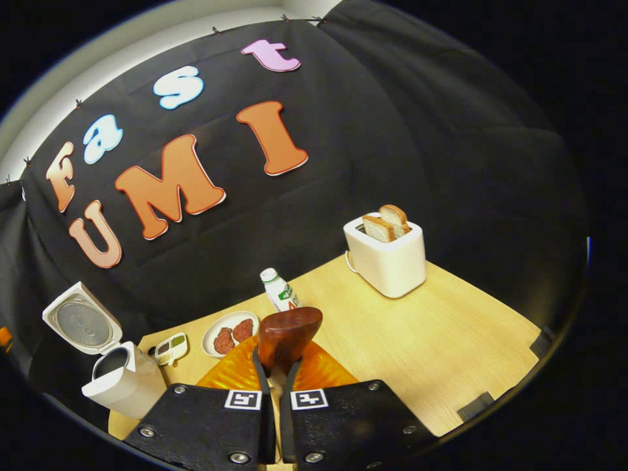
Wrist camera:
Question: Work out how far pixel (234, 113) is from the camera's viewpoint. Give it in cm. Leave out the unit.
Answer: 55.7

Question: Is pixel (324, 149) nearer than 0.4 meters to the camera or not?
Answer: no

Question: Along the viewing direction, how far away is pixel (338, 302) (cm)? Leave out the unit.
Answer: 52.9

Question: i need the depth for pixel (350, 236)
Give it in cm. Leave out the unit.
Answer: 54.2

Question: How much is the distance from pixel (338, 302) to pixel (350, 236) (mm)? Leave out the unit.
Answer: 197

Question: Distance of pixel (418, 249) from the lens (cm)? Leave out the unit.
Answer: 41.2

